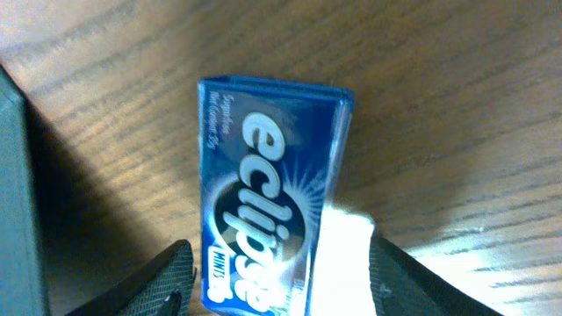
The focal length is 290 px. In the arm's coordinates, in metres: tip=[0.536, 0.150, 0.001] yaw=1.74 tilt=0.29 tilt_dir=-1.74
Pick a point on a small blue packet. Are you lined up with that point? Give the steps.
Small blue packet: at (274, 122)
Where the gripper would land: (277, 261)
Error right in the image ~ 0.002 m
Error up in the image ~ 0.049 m
Image right, in the arm's axes = (cos(yaw), sin(yaw)) = (cos(1.74), sin(1.74)) = (-0.168, 0.986)
Image up, in the arm's axes = (-sin(yaw), cos(yaw)) = (-0.986, -0.168)
Move = error right * image right + error up * image up = 0.002 * (-0.168, 0.986) + 0.049 * (-0.986, -0.168) = (-0.049, -0.006) m
Target = tip + move = (0.536, 0.150) + (-0.049, -0.006) = (0.487, 0.144) m
Length of the move = sqrt((-0.049)**2 + (-0.006)**2) = 0.049 m
Lined up (within 0.02 m)? 0.049 >= 0.02, so no
